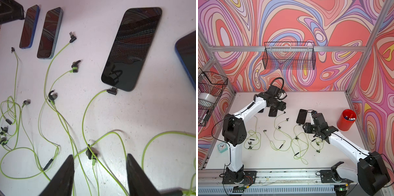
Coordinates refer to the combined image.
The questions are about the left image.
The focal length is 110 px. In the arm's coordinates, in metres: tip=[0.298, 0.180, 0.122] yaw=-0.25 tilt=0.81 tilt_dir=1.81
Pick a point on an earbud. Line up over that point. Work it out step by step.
Earbud: pixel (91, 153)
Spot straight below the gripper: (129, 143)
Gap right in the picture ≈ -0.074 m
Gap up in the picture ≈ -0.023 m
Picture right, in the arm's axes = (cos(yaw), sin(yaw)) = (cos(-0.25), sin(-0.25)) = (0.969, -0.247)
Picture up, in the arm's axes = (-sin(yaw), cos(yaw)) = (0.247, 0.969)
Move = gap right × picture right + gap up × picture up = -0.074 × (0.969, -0.247) + (-0.023) × (0.247, 0.969) = (-0.077, -0.004) m
Goal = tip + move = (0.298, 0.180) + (-0.077, -0.004) = (0.221, 0.176) m
Length of the move = √((-0.077)² + (-0.004)²) = 0.077 m
Lined up before the move (within 0.02 m)? 0.077 ≥ 0.02, so no
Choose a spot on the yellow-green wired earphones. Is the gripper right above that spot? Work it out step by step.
Yellow-green wired earphones: pixel (74, 66)
Spot straight below the gripper: (129, 143)
Gap right in the picture ≈ -0.122 m
Gap up in the picture ≈ 0.157 m
Picture right, in the arm's axes = (cos(yaw), sin(yaw)) = (cos(-0.25), sin(-0.25)) = (0.969, -0.247)
Picture up, in the arm's axes = (-sin(yaw), cos(yaw)) = (0.247, 0.969)
Move = gap right × picture right + gap up × picture up = -0.122 × (0.969, -0.247) + 0.157 × (0.247, 0.969) = (-0.079, 0.182) m
Goal = tip + move = (0.298, 0.180) + (-0.079, 0.182) = (0.219, 0.362) m
Length of the move = √((-0.079)² + 0.182²) = 0.198 m
Lined up (within 0.02 m)? 0.198 ≥ 0.02, so no
